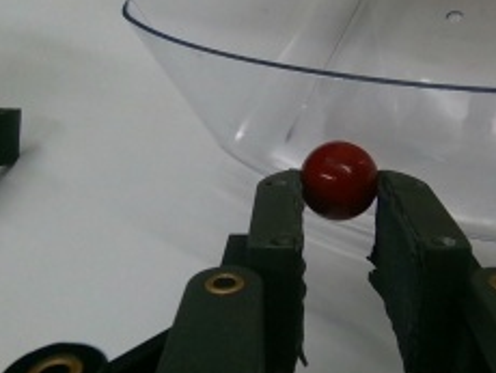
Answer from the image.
Q: Would a 3 cm slot accommodate the small red ball at <339, 180> widthwise?
A: yes
